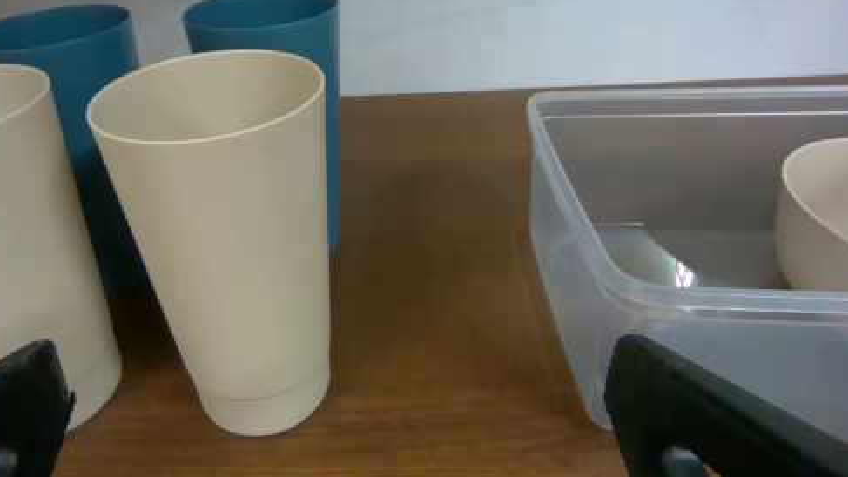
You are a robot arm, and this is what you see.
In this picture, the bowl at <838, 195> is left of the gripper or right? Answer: right
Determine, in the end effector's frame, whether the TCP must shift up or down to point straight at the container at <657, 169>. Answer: down
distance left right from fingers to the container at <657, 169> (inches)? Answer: 8.1 in to the right
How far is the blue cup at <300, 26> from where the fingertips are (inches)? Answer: 8.7 in
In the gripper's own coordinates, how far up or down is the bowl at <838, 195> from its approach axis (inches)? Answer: 3.7 in down
